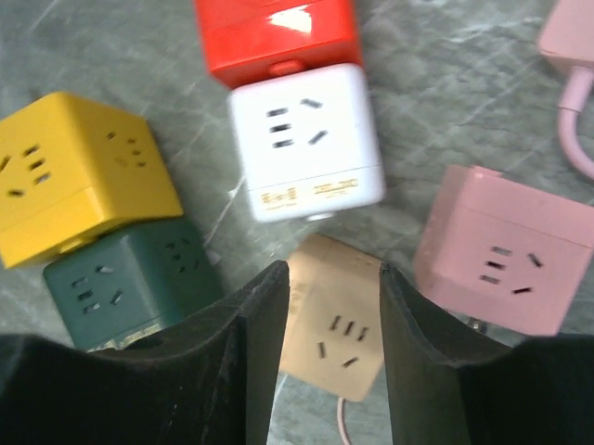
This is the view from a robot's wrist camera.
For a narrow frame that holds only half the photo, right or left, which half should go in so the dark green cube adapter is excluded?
right
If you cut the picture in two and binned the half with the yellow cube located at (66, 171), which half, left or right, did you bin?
left
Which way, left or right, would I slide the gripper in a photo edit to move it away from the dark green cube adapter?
right
